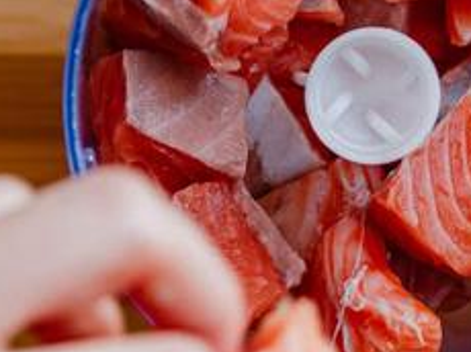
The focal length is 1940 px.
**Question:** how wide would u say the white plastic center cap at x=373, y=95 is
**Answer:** 3.1 cm.

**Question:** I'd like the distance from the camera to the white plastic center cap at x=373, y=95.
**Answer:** 45.0 cm.

